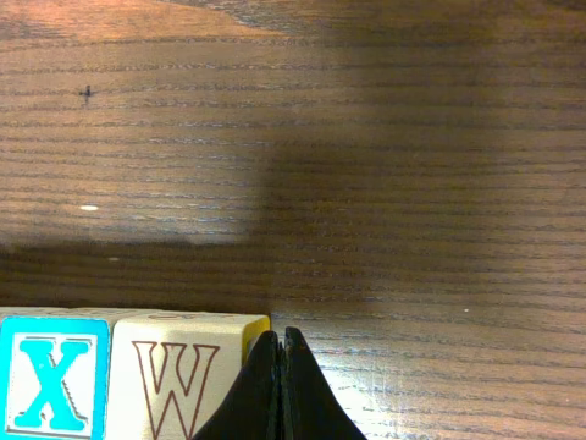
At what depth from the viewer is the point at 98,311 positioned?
0.358 feet

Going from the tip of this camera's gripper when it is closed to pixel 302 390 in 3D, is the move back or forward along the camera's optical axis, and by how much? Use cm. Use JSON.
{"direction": "back", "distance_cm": 3.0}

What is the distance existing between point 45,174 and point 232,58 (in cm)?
6.9

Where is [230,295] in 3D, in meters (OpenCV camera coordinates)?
(-0.019, 0.023, 0.119)

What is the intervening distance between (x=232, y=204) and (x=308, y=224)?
0.92 inches

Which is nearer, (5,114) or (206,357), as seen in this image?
(206,357)

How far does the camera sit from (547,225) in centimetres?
11.4

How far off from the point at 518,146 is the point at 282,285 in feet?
0.254

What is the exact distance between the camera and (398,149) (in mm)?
115

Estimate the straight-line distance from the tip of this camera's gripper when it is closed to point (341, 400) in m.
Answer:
0.037

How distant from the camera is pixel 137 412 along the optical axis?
8.4 cm

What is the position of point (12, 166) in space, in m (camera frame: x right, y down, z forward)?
(-0.089, -0.017, 0.120)

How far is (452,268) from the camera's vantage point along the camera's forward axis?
11.6 cm

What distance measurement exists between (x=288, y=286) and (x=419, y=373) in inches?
1.80

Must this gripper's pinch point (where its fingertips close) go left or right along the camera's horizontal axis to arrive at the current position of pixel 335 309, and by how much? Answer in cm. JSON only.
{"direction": "right", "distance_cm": 1.8}

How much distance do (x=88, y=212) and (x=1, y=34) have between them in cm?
6.2

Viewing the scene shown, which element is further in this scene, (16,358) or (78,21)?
(78,21)

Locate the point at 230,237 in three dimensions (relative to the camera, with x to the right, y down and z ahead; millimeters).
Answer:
(-19, 5, 118)

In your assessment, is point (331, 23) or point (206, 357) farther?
point (331, 23)

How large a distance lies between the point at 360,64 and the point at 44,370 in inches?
4.47

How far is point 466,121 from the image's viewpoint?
0.374ft

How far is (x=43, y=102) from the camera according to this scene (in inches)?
4.67

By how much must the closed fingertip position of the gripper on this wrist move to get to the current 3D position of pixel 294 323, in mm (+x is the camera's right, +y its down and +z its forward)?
(6, -4, 24)

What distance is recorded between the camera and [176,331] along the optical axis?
3.34 inches

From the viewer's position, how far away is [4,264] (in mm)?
122
